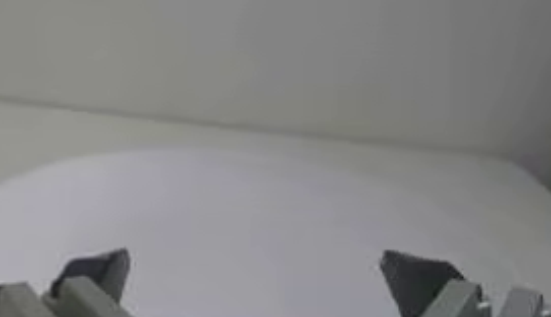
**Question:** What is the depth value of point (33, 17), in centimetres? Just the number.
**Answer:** 61.2

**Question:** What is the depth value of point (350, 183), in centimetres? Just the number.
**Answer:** 49.9

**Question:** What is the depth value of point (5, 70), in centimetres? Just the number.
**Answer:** 62.7

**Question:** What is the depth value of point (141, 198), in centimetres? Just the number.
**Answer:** 44.4

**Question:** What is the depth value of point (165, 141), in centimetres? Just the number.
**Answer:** 60.3

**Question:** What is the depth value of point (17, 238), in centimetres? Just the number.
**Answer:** 36.4

